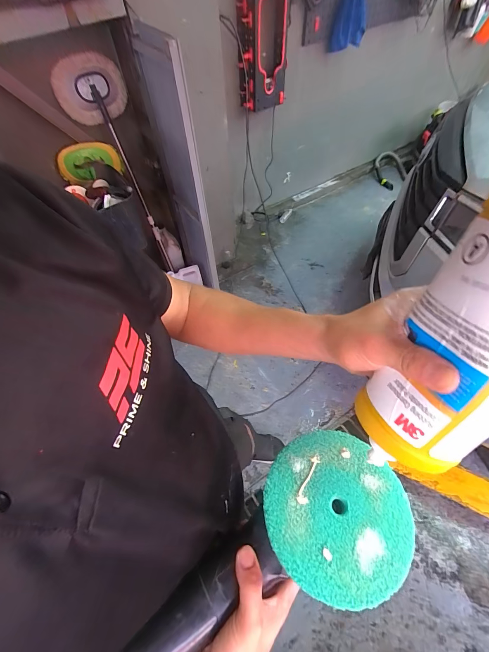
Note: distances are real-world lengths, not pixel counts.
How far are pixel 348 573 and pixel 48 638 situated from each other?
22.2cm

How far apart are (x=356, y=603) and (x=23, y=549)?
255 mm

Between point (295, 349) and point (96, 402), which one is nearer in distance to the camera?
point (96, 402)

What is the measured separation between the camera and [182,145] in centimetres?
104.1

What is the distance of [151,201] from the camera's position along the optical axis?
157.2 cm

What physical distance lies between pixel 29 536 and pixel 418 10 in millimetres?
3019

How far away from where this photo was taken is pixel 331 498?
28.3cm

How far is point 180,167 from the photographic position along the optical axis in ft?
3.724

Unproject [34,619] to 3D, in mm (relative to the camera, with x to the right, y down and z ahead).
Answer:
(-111, 155, 154)

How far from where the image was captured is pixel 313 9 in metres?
1.582

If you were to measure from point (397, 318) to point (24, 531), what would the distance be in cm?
27.7

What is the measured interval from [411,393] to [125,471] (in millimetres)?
216

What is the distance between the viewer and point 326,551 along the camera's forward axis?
10.21 inches

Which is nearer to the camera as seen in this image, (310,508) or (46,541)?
(46,541)

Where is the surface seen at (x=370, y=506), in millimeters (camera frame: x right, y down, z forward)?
(122, 175, 282)

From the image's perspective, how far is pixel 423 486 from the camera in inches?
46.60

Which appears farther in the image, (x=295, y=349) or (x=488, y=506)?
(x=488, y=506)

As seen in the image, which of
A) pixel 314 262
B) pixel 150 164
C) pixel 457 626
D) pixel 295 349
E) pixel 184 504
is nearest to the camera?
pixel 184 504

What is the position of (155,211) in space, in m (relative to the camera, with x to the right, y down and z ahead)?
(-0.484, -0.624, 1.592)

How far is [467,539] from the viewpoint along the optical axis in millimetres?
1071

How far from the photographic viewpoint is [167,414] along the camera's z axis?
0.250 meters

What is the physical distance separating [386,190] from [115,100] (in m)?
2.048

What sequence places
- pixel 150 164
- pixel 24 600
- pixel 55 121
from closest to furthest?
pixel 24 600
pixel 55 121
pixel 150 164
